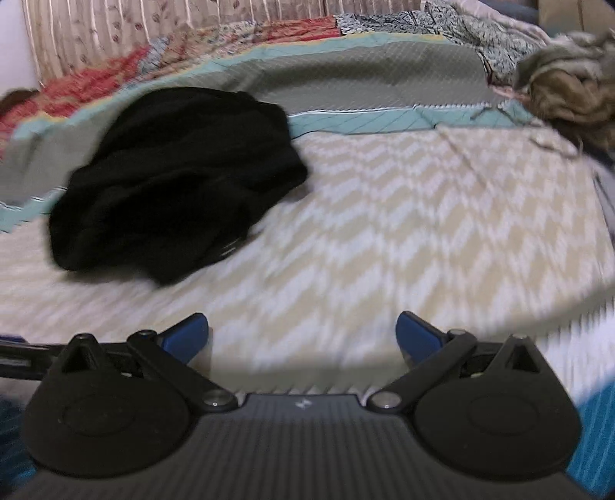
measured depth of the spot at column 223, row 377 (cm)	13
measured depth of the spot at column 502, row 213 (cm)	18
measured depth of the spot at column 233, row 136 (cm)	24
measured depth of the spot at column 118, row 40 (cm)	86
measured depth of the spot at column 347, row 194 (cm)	23
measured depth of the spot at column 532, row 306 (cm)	12
